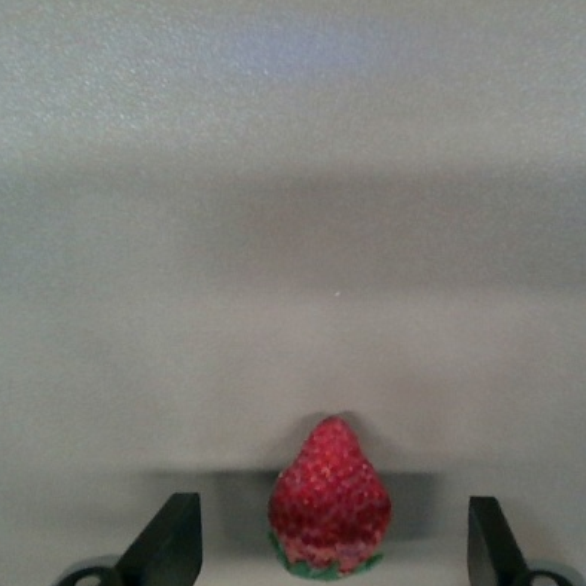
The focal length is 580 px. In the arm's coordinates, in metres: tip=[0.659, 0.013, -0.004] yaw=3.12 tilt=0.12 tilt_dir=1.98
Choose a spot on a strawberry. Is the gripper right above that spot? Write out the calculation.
Strawberry: at (329, 510)
Going straight down, the gripper lands at: (339, 518)
Error right in the picture ≈ -0.001 m
Error up in the picture ≈ 0.017 m
Picture right, in the arm's axes = (cos(yaw), sin(yaw)) = (cos(3.12), sin(3.12)) = (-1.000, 0.022)
Picture up, in the arm's axes = (-sin(yaw), cos(yaw)) = (-0.022, -1.000)
Move = error right * picture right + error up * picture up = -0.001 * (-1.000, 0.022) + 0.017 * (-0.022, -1.000) = (0.001, -0.017) m
Target = tip + move = (0.659, 0.013) + (0.001, -0.017) = (0.660, -0.004) m
Distance to move = sqrt(0.001^2 + (-0.017)^2) = 0.017 m
Lined up (within 0.02 m)? 0.017 < 0.02, so yes
